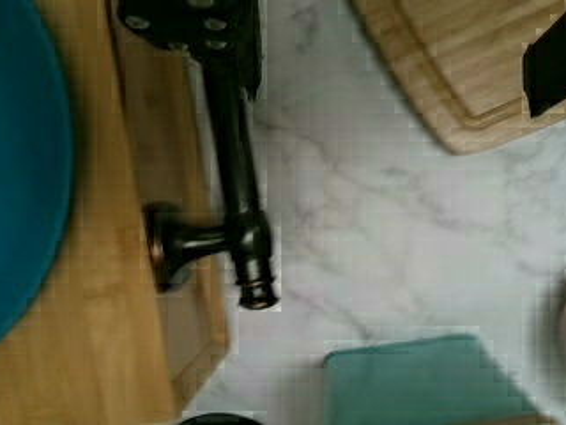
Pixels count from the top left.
Query: I need to know: is the spot at pixel (45, 316) over 60 centimeters from the camera? Answer yes or no.
Result: No.
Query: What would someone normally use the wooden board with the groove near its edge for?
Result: Cutting and chopping food
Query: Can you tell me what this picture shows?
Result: It shows a marble-patterned surface with a wooden board and a teal item on it, beside a light wooden piece with a dark metal fitting and a round blue object.
Query: Depth of the spot at pixel (94, 140) from the viewer?
Result: 27.0 centimeters.
Query: between the counter at (395, 231) and the point at (241, 167) which is further from camera
Result: The counter.
